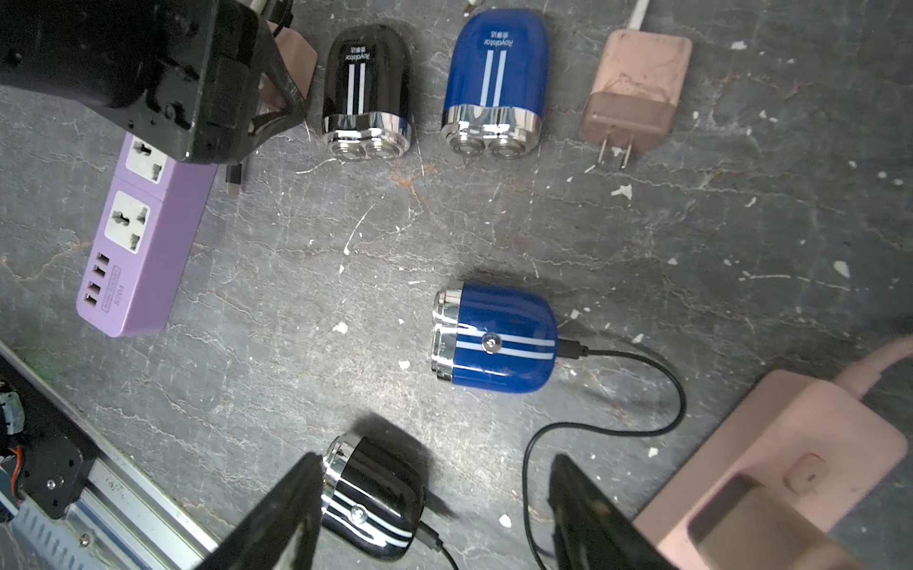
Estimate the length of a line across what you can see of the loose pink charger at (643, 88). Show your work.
Real span ≈ 4.3 cm
Edges: (595, 73), (679, 99)
Span in the image = √((679 - 595)² + (99 - 73)²) = 88 px
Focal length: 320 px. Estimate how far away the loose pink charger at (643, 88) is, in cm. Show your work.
Distance = focal length · real span / span in the image = 320 · 4.3 / 88 = 15.6 cm
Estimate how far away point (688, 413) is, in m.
0.184
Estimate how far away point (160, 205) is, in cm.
22.0
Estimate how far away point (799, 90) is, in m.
0.171
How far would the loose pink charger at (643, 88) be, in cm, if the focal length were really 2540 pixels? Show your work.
Distance = focal length · real span / span in the image = 2540 · 4.3 / 88 = 124.1 cm
